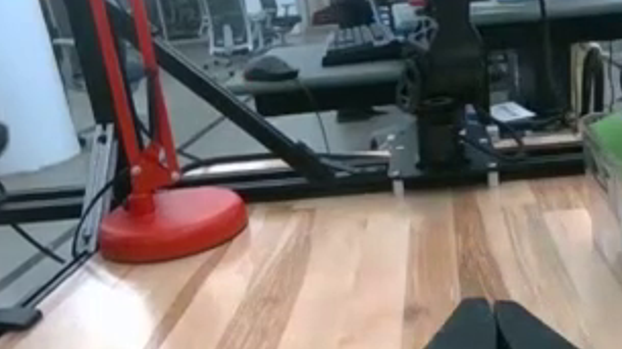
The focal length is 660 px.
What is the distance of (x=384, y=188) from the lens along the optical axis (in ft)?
2.52

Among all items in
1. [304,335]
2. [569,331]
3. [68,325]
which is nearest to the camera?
[569,331]

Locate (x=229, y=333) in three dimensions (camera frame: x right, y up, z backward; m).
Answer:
(-0.058, -0.118, -0.505)

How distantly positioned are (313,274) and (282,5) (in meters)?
4.01

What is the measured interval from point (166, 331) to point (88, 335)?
0.209 ft

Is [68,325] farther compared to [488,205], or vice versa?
[488,205]

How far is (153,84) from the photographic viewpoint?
0.68 m

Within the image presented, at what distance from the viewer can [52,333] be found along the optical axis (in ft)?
1.81

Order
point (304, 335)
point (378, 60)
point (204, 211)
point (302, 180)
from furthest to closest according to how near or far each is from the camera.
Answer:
point (378, 60) > point (302, 180) > point (204, 211) > point (304, 335)

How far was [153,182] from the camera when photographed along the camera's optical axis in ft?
2.33

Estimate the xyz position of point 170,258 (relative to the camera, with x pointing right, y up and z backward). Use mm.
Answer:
(-131, -81, -668)

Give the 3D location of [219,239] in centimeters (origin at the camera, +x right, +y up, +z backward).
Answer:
(-8.7, -6.5, -68.1)

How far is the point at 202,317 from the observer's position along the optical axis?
53.8cm

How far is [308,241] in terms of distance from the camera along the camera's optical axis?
0.66 metres

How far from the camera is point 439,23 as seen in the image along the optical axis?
0.68 m

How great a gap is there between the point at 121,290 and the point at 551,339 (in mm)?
571

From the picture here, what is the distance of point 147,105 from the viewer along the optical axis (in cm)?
69.2

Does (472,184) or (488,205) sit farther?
(472,184)

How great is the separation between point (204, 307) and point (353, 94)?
71.2 centimetres

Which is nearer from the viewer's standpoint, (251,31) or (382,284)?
(382,284)

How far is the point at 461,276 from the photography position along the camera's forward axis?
20.77 inches

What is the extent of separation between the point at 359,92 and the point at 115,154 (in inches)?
22.02

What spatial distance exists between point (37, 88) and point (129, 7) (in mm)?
3228
